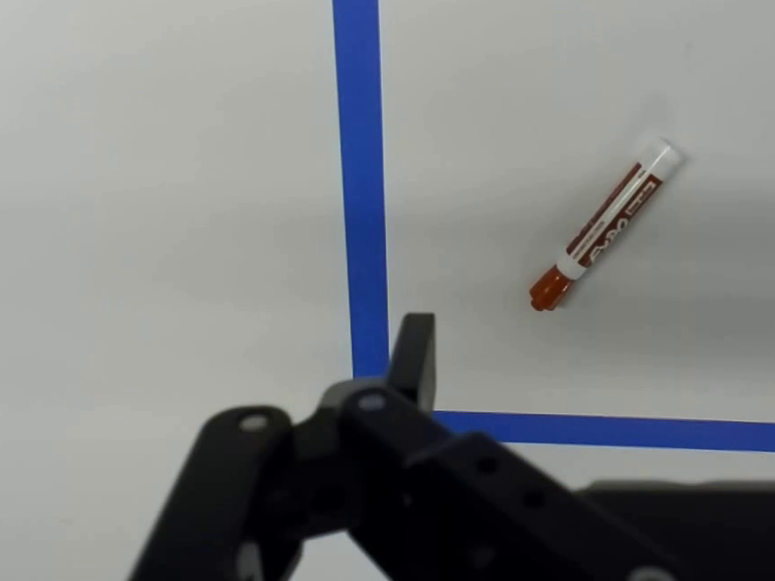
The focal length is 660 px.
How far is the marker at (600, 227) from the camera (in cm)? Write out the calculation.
Physical size ≈ 12.0 cm
Edges: (532, 307), (672, 145)
Size in the image = √((672 − 532)² + (307 − 145)²) = 214 px
Depth = focal length × physical size ÷ size in the image = 660 × 12.0 ÷ 214 = 37.0 cm
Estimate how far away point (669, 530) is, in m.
0.087
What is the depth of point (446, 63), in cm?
35.0
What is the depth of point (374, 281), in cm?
40.0
